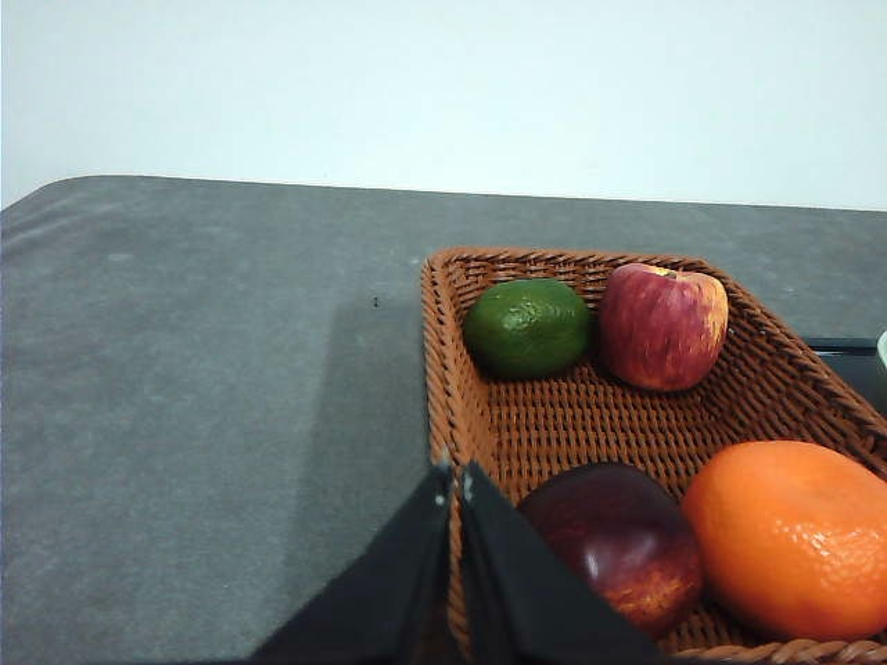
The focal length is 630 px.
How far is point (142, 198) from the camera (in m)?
0.640
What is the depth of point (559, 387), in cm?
37.2
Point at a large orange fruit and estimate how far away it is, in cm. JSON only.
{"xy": [793, 534], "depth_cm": 21.0}
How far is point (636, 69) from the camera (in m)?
0.671
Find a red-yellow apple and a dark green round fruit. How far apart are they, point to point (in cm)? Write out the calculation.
Red-yellow apple: at (664, 326), depth ≈ 33.7 cm
Dark green round fruit: at (528, 327), depth ≈ 34.5 cm
Offset across the image ≈ 7.2 cm
Depth offset = 34.5 - 33.7 = 0.8 cm
Distance = √(offset across the image² + depth offset²) = √(7.2² + 0.8²) = 7.2 cm
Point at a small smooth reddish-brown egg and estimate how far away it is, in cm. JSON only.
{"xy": [618, 542], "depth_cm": 19.8}
